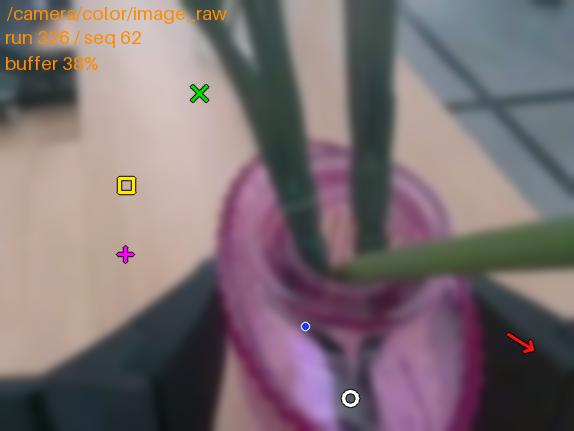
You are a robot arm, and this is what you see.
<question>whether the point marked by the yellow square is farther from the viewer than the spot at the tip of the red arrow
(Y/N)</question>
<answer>Y</answer>
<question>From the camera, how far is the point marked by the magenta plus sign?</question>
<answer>7.1 inches</answer>
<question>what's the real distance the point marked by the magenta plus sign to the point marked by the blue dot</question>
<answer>4.6 inches</answer>
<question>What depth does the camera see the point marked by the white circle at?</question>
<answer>3.2 inches</answer>
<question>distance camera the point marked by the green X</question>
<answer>10.0 inches</answer>
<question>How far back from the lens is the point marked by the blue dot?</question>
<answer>3.3 inches</answer>
